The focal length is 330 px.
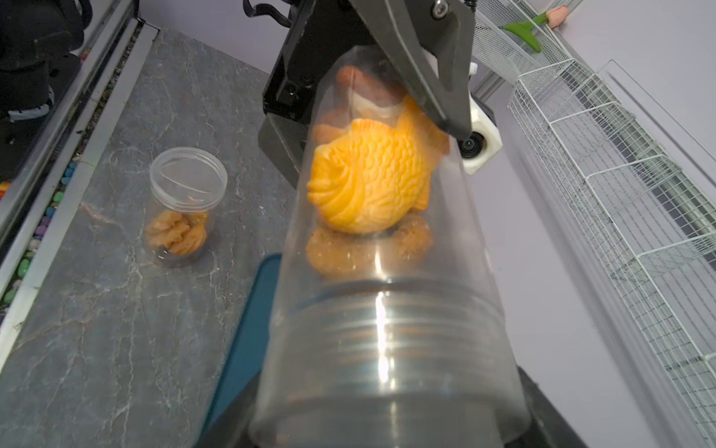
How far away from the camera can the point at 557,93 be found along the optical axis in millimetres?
631

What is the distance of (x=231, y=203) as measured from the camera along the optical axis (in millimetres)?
481

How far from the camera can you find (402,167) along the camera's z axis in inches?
3.51

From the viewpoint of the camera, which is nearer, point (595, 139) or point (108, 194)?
point (108, 194)

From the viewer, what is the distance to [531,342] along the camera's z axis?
599mm

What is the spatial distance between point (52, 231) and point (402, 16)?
0.42 metres

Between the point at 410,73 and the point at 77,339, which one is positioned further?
the point at 77,339

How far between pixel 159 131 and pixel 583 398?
0.75 meters

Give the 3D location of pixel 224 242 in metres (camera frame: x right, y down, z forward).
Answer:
(-0.172, 0.021, 0.444)

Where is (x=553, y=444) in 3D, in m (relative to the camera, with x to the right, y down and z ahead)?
(0.038, 0.040, 0.063)

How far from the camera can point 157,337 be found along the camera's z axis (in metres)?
0.36

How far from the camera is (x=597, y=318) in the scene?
0.52 metres

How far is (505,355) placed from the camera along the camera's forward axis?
0.07 meters

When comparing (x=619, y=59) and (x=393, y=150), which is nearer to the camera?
(x=393, y=150)

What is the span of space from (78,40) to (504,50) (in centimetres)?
61.2

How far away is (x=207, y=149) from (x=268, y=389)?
0.50 m

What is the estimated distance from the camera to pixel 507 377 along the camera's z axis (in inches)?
2.73
